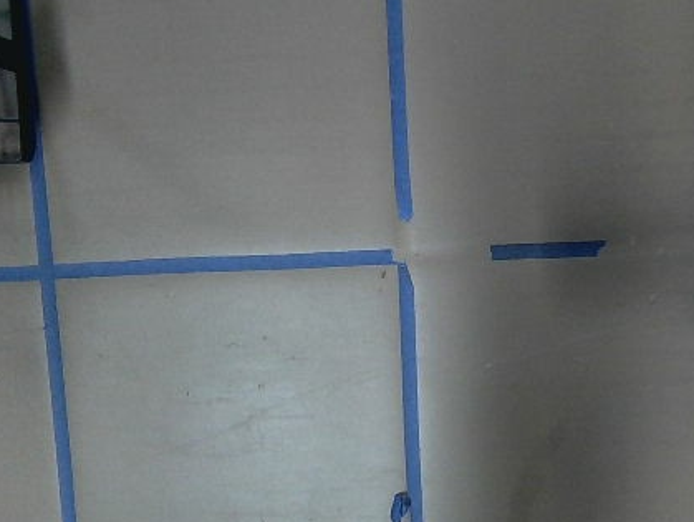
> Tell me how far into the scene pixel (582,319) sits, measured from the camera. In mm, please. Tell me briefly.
Somewhere near 486 mm.
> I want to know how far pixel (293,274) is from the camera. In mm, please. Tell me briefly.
Looks like 512 mm.
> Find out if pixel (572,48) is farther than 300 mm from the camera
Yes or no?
yes
